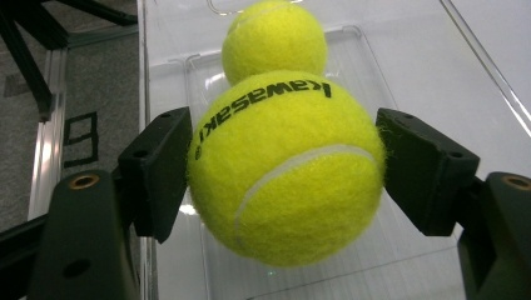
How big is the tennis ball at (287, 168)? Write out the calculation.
Real span ≈ 6.7 cm
Endpoints: (188, 168), (383, 168)
Apparent span = 383 - 188 = 195 px
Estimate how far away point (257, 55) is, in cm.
15.2
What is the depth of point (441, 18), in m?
0.231
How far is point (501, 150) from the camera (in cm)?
18.4
